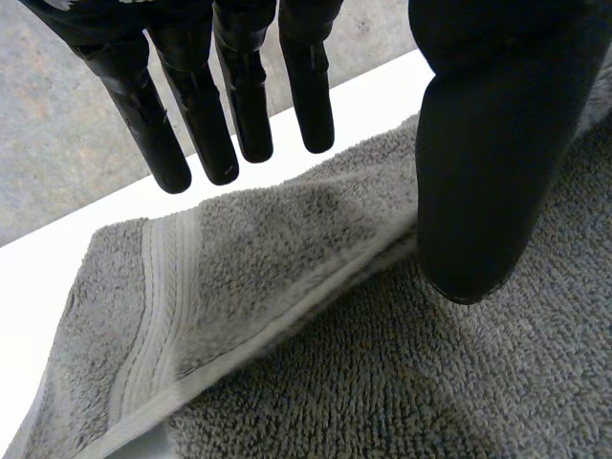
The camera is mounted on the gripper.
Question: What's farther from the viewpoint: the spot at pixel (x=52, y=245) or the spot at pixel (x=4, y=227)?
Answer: spot at pixel (x=4, y=227)

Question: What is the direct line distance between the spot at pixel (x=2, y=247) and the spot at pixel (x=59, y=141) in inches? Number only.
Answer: 6.6

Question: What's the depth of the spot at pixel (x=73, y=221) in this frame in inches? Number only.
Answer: 20.7

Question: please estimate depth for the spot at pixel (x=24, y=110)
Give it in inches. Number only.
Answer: 19.7

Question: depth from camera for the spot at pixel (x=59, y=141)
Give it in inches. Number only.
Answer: 20.8

